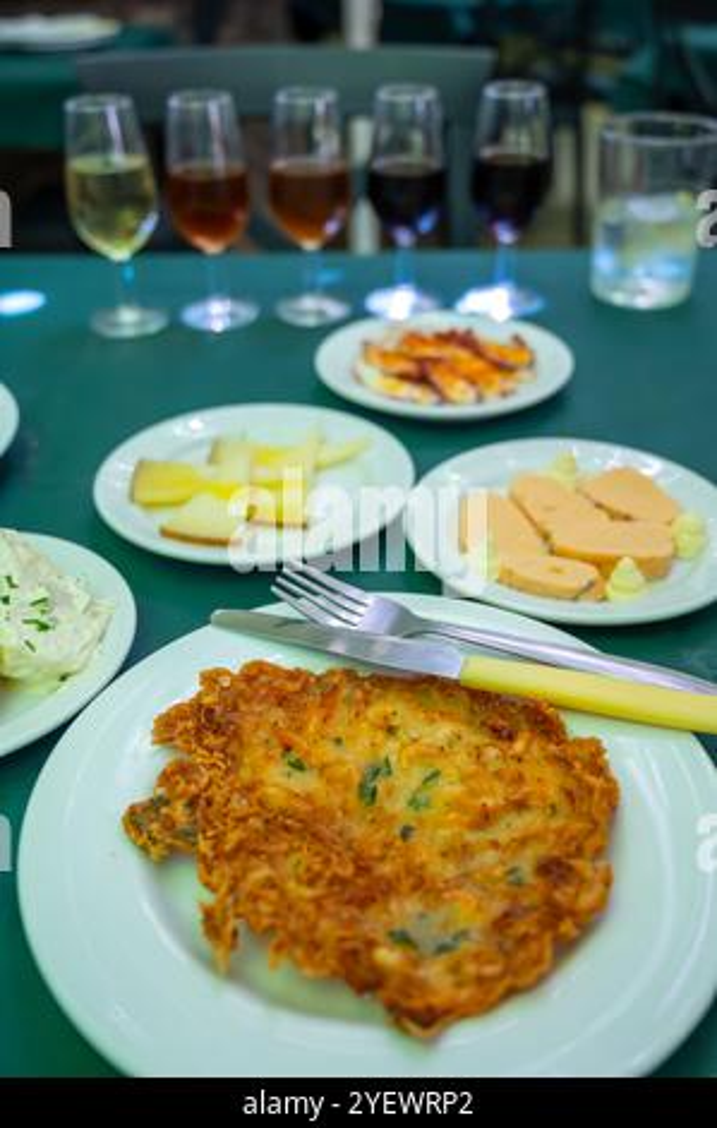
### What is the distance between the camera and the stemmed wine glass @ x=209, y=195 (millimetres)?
984

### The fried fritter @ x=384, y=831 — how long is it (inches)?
7

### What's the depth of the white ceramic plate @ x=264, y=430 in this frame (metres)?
0.87

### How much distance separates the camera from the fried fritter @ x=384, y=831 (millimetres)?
614

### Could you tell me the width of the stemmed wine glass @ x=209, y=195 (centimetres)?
5

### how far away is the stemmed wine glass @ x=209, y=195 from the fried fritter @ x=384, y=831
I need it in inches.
20

